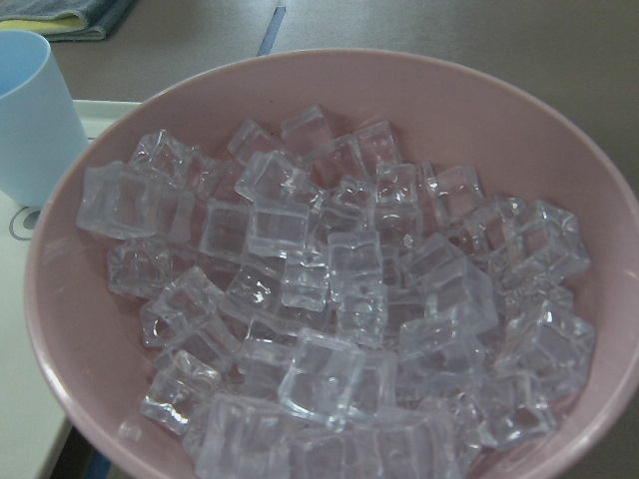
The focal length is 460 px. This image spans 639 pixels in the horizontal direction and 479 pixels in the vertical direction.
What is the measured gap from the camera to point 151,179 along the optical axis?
0.609 ft

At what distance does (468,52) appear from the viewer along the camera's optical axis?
0.383 meters

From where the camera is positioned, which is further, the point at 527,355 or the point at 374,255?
the point at 374,255

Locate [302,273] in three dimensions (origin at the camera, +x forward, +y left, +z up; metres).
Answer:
(0.195, 0.008, -0.013)

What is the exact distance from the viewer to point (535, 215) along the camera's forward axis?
0.638 feet

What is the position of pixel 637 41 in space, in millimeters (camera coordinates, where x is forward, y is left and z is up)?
(380, -262, 166)

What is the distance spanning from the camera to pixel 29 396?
0.727 ft

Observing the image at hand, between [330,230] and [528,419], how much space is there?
0.356ft

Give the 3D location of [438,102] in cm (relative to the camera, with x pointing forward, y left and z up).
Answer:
(22.6, -5.8, 6.8)

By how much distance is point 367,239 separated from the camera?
0.204m

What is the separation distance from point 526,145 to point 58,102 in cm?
24.4

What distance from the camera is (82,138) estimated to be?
0.934ft

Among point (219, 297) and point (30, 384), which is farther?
point (30, 384)

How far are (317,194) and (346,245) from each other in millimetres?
31

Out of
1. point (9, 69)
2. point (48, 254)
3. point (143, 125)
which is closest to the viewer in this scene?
point (48, 254)

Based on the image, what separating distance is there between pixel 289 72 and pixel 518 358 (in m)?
0.161

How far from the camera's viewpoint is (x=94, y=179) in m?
0.182

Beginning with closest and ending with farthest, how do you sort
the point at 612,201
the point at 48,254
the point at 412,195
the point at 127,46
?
the point at 48,254 < the point at 612,201 < the point at 412,195 < the point at 127,46

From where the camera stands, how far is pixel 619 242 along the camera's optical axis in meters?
0.175

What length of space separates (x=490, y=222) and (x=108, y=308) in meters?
0.166

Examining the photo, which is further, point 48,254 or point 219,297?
point 219,297

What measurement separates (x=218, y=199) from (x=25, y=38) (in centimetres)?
17.3

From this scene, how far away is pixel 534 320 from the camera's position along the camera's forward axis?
17.5cm
